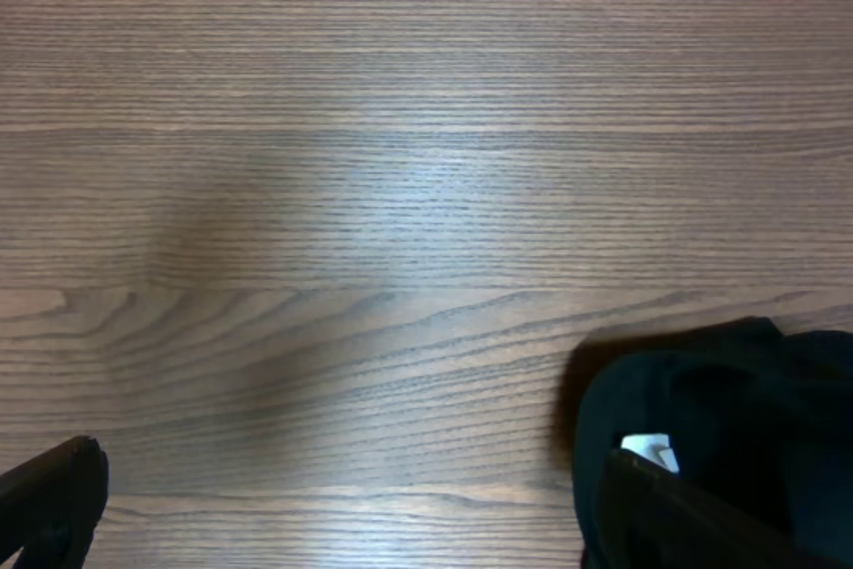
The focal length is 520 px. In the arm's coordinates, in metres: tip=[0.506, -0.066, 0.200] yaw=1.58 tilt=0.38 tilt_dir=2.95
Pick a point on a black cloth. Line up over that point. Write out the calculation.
Black cloth: at (747, 392)
Spot straight below the gripper: (324, 314)
Error right in the image ~ 0.251 m
Error up in the image ~ -0.044 m
Image right, in the arm's axes = (cos(yaw), sin(yaw)) = (cos(1.58), sin(1.58)) = (-0.009, 1.000)
Image up, in the arm's axes = (-sin(yaw), cos(yaw)) = (-1.000, -0.009)
Move = error right * image right + error up * image up = 0.251 * (-0.009, 1.000) + (-0.044) * (-1.000, -0.009) = (0.042, 0.251) m
New position = tip + move = (0.506, -0.066) + (0.042, 0.251) = (0.548, 0.185) m
Length of the move = sqrt(0.042**2 + 0.251**2) = 0.254 m
Lined up before moving (within 0.02 m)? 0.254 >= 0.02, so no
